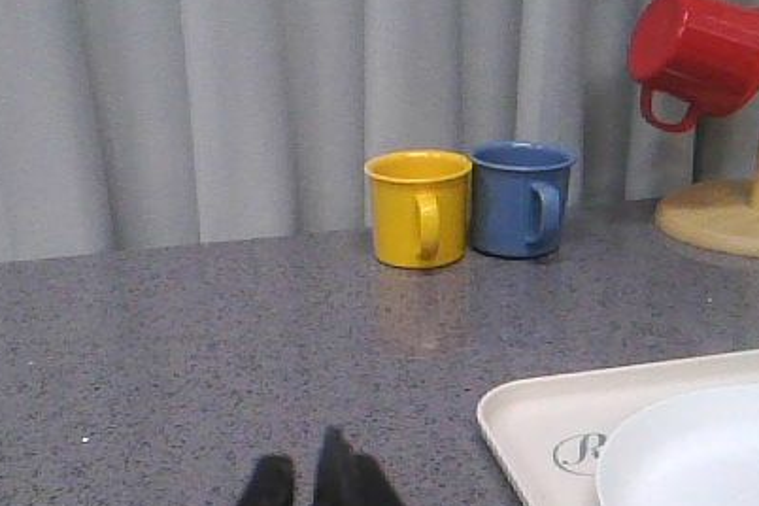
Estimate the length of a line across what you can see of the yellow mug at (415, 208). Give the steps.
Real span ≈ 6.6 cm
Edge pixels: (372, 208), (467, 208)
Span in pixels = 467 - 372 = 95 px
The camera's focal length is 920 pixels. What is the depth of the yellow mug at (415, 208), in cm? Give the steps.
Depth = focal length * real span / span in pixels = 920 * 6.6 / 95 = 63.9 cm
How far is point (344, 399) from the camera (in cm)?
49.5
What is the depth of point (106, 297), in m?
0.644
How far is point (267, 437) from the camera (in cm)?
46.5
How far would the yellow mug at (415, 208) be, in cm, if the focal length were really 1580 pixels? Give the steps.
Depth = focal length * real span / span in pixels = 1580 * 6.6 / 95 = 109.8 cm
